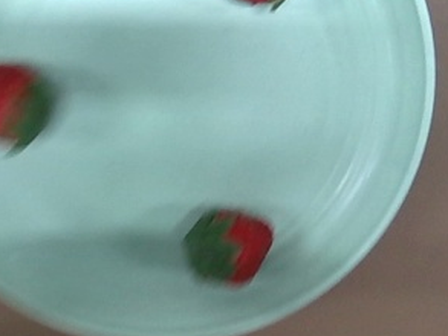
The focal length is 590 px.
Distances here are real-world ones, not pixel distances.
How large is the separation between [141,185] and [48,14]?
7.7cm

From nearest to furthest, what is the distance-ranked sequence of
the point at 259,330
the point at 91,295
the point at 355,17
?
the point at 355,17 < the point at 91,295 < the point at 259,330

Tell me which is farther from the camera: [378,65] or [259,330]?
[259,330]

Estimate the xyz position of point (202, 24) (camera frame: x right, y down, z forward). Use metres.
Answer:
(-0.009, -0.054, 0.227)

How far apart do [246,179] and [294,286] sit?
0.05m

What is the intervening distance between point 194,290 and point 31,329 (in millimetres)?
81

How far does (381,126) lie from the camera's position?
0.24 m

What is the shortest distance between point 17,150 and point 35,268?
5.0 centimetres

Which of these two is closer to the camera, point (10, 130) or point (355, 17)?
point (10, 130)

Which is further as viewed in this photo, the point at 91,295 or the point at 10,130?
the point at 91,295

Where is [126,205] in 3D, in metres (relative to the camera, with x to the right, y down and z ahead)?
(-0.041, 0.016, 0.245)

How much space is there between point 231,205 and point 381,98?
0.07m

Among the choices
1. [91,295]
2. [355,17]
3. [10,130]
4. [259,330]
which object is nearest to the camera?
[10,130]

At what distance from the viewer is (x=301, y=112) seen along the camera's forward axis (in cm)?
24.1

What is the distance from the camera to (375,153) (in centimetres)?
23.9

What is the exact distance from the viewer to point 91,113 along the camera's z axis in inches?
9.10

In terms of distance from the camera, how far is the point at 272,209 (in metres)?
0.25

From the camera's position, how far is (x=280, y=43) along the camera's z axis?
232mm

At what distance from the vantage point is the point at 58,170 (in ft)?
0.78

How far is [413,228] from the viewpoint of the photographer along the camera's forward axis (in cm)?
27.0

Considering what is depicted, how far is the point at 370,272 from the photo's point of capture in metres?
0.28

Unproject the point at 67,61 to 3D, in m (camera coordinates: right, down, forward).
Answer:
(-0.060, -0.041, 0.224)
